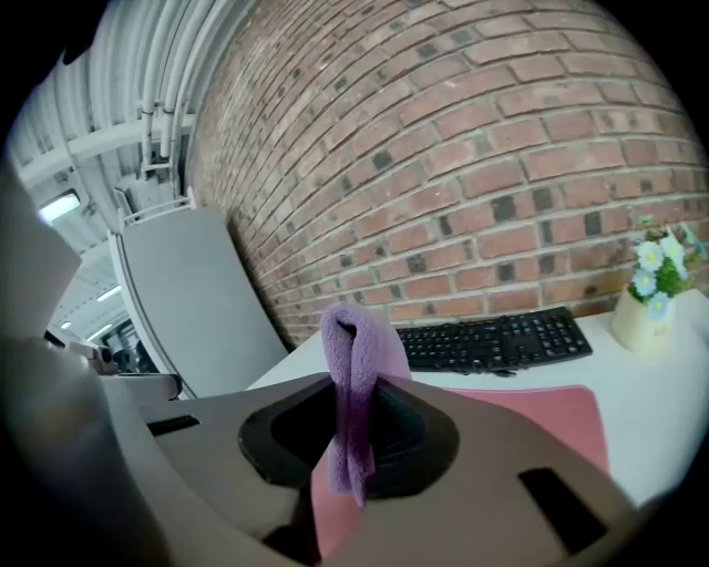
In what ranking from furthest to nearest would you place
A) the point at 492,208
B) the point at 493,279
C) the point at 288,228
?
1. the point at 288,228
2. the point at 493,279
3. the point at 492,208

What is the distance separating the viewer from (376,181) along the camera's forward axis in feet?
1.055

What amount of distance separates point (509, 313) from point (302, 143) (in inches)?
25.78

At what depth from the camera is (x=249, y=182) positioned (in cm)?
55.0

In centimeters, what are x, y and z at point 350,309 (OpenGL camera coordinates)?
(-0.2, -1.2, -9.6)

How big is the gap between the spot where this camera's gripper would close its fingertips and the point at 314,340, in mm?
531

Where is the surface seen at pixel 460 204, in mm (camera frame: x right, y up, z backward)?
(193, 155, -258)

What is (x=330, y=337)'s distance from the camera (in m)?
0.092

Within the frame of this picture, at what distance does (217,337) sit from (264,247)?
448 mm

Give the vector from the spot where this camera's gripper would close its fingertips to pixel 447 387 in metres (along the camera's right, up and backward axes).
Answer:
(0.155, -0.105, -0.120)

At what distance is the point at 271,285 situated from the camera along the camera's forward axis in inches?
30.25

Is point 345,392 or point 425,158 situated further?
point 425,158

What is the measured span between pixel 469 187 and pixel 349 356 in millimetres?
333

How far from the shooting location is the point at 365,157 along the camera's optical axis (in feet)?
1.015

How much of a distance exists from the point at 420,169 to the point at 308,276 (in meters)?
0.463

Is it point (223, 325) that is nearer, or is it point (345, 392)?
point (345, 392)

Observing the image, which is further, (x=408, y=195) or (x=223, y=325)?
(x=223, y=325)

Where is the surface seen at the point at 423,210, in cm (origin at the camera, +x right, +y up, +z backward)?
(13.6, 15.4, -30.0)

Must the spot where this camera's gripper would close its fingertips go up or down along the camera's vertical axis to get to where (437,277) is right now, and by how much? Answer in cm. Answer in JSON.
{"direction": "up", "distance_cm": 7.8}

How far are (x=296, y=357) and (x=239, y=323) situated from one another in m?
0.382

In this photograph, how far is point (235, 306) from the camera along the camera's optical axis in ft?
2.236

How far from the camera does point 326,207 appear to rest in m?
0.419

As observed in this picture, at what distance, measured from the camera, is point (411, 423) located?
0.060 metres

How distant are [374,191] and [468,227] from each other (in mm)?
205

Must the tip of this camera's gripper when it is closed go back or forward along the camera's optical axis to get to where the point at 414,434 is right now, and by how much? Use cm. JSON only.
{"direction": "back", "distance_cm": 5.0}

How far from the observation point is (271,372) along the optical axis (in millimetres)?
481

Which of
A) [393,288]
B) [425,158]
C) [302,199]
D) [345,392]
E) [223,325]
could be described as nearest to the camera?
[345,392]
